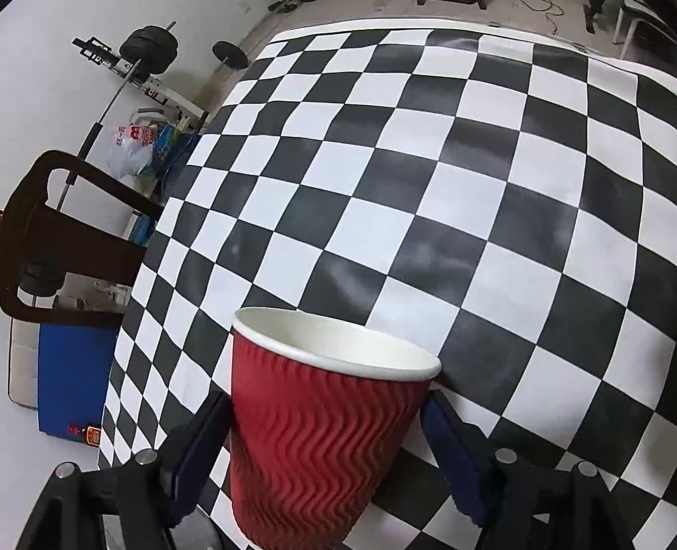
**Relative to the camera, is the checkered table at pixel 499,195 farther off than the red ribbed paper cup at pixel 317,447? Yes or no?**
yes

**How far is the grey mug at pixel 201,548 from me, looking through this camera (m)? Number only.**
0.170

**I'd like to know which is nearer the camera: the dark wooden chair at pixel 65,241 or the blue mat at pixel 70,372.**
dark wooden chair

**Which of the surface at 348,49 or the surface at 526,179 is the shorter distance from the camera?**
surface at 526,179

